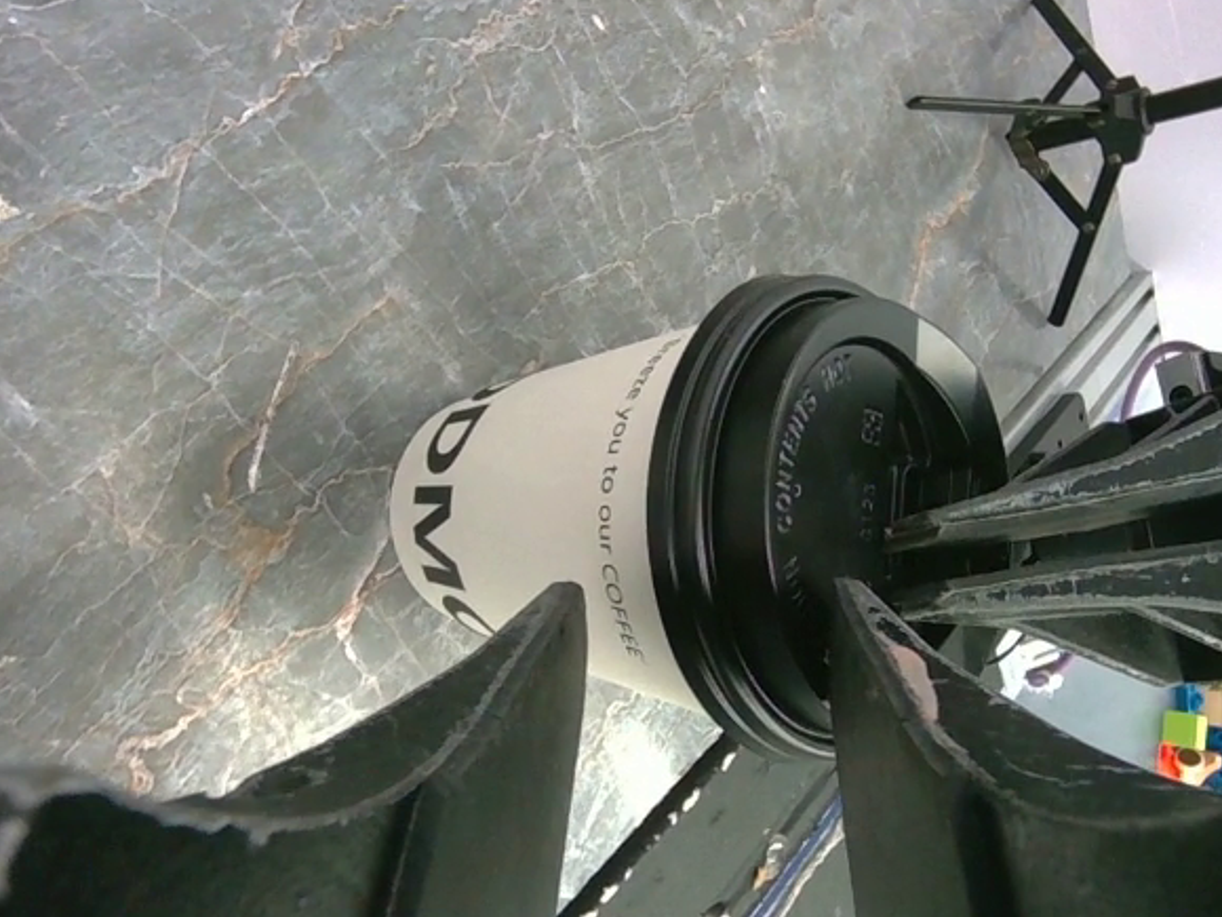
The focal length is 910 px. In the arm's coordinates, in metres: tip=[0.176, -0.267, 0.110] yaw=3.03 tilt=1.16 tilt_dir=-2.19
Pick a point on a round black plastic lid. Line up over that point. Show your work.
Round black plastic lid: at (814, 477)
Spot straight below the gripper: (701, 603)
Error right in the picture ≈ 0.010 m
Error up in the picture ≈ 0.020 m
Picture right, in the arm's axes = (cos(yaw), sin(yaw)) = (cos(3.03), sin(3.03)) = (-0.994, 0.111)
Picture up, in the arm's axes = (-sin(yaw), cos(yaw)) = (-0.111, -0.994)
Move = error right · picture right + error up · picture up = 0.010 · (-0.994, 0.111) + 0.020 · (-0.111, -0.994) = (-0.012, -0.019) m
Goal = tip + move = (0.176, -0.267) + (-0.012, -0.019) = (0.164, -0.286) m
Length of the move = √((-0.012)² + (-0.019)²) = 0.022 m
Lined up before the move (within 0.02 m)? 0.022 ≥ 0.02, so no
